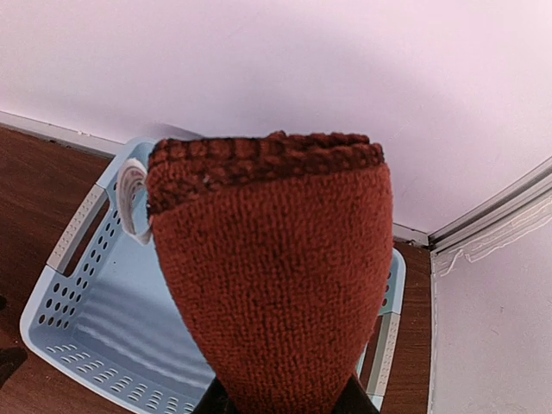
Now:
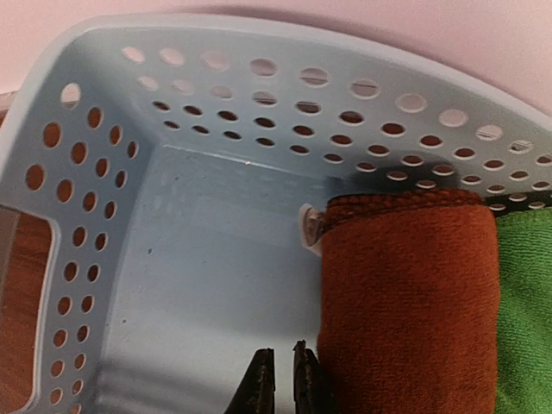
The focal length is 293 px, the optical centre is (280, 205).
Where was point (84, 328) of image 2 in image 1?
[99, 258]
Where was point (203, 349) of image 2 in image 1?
[150, 282]
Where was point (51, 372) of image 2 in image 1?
[83, 269]
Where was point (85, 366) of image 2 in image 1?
[91, 278]
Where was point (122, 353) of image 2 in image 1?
[108, 279]
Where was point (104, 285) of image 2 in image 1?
[112, 242]
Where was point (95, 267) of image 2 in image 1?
[113, 232]
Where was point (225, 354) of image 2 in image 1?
[160, 285]
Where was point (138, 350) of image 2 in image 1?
[118, 278]
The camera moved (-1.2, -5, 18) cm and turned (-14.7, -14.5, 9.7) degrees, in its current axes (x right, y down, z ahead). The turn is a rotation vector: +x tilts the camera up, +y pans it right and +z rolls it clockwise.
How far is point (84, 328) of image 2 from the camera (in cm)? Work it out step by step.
Same point in image 1: (99, 258)
Lens distortion: too large to triangulate
Depth by eye ~ 10.5 cm
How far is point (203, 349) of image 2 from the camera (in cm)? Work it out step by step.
Same point in image 1: (150, 282)
Lens distortion: too large to triangulate
Depth by eye ~ 12.5 cm
